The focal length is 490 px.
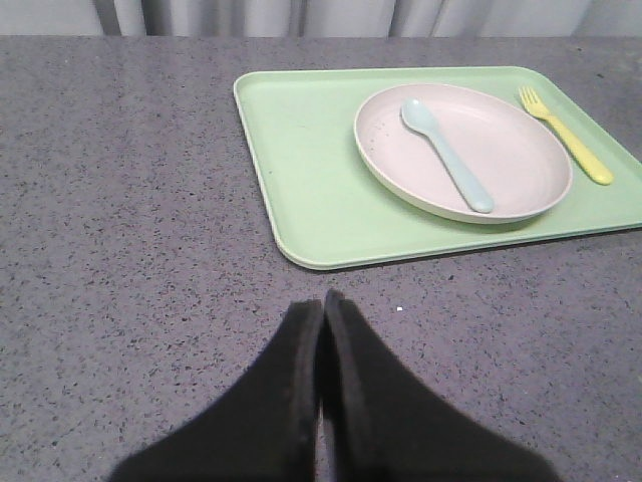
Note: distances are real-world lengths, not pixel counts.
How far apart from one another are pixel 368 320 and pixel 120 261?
175 millimetres

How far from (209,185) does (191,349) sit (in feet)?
0.496

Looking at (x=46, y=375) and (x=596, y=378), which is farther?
(x=596, y=378)

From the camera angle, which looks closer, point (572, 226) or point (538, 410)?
point (538, 410)

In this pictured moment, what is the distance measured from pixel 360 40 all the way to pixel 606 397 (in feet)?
1.595

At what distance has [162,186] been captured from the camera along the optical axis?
0.399 meters

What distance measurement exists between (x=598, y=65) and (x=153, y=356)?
0.667m

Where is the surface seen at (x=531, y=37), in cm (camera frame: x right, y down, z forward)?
(29.8, -25.7, 70.6)

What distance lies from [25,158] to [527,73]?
21.38 inches

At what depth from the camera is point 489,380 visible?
0.313 m

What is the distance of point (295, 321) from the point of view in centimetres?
10.7

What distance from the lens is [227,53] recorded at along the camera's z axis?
56.6 cm

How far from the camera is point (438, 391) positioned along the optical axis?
303mm

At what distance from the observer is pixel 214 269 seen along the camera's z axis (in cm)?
34.7

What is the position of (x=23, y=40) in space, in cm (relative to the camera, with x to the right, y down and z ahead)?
(-31.7, -18.9, 52.7)

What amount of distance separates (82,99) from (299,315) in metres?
0.440

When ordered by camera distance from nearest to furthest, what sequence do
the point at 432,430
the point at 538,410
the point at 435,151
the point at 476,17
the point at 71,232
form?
the point at 432,430
the point at 538,410
the point at 71,232
the point at 435,151
the point at 476,17

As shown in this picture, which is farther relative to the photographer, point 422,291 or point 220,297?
point 422,291

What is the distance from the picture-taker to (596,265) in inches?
15.68

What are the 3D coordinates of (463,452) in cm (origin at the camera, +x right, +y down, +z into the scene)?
(1.8, 2.9, 6.1)

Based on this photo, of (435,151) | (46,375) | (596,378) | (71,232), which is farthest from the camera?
(435,151)

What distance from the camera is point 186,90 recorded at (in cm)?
50.0

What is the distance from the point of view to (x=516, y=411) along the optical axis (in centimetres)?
30.1
